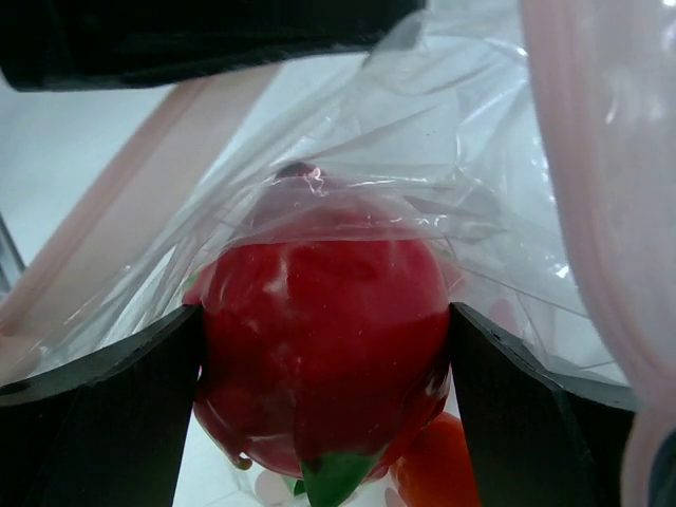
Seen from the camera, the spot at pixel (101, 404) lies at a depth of 8cm.
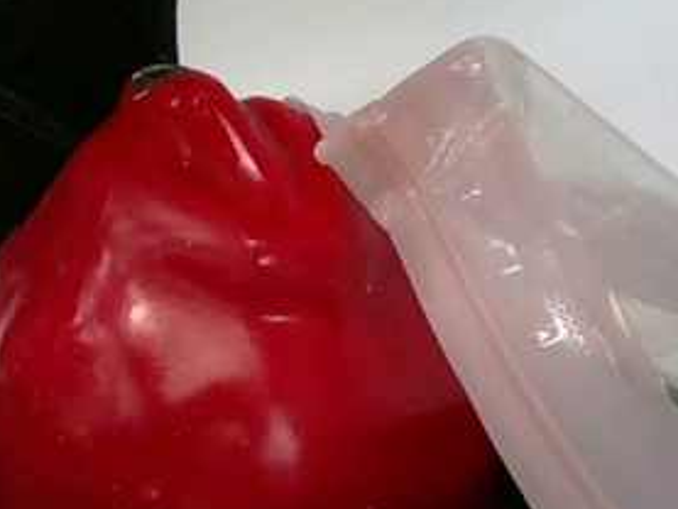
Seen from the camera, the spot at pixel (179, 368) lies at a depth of 11cm.
